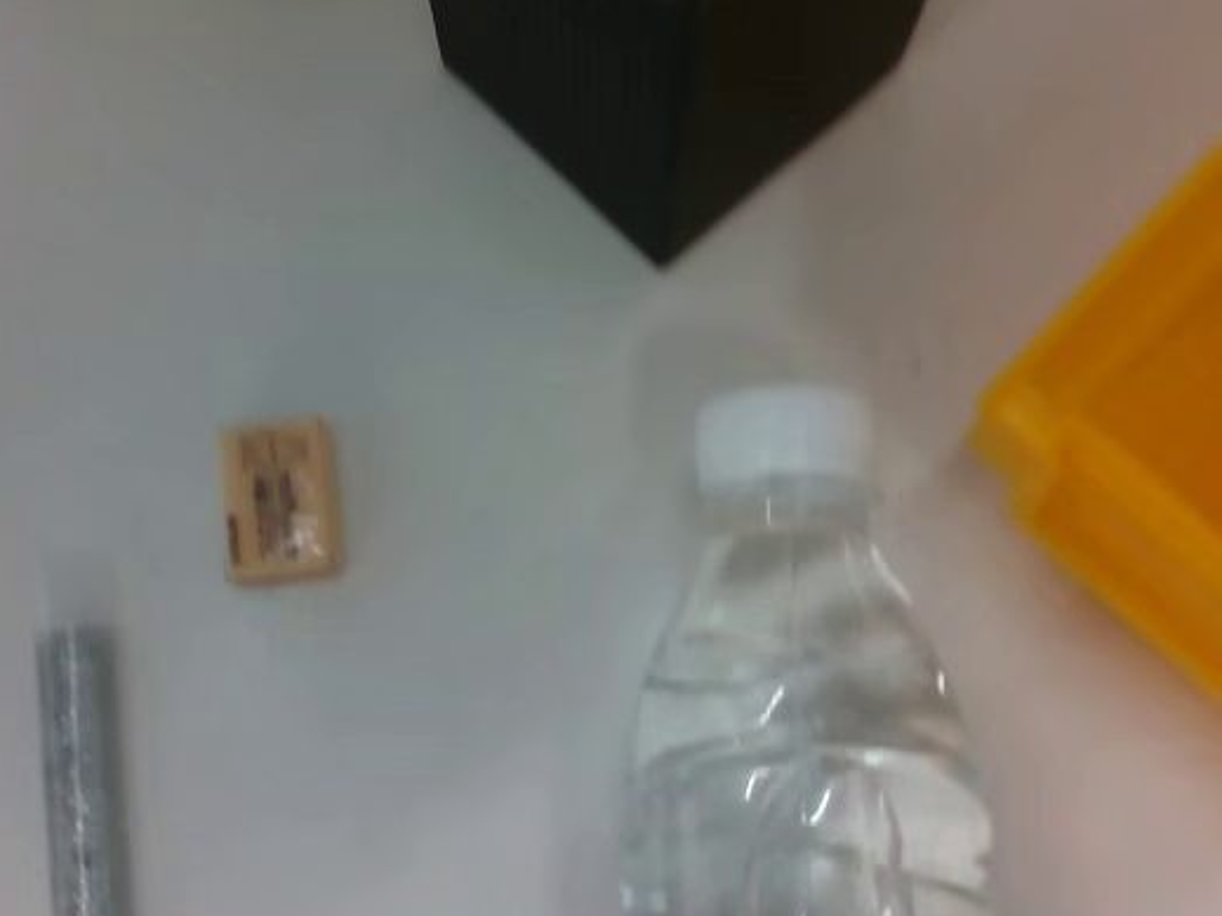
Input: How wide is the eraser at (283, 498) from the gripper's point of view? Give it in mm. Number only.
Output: 23
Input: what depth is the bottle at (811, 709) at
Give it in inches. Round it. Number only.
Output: 9
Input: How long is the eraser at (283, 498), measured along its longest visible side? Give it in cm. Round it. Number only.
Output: 3
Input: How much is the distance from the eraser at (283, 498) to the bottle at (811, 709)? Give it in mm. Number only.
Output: 113
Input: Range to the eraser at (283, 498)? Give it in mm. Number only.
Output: 283
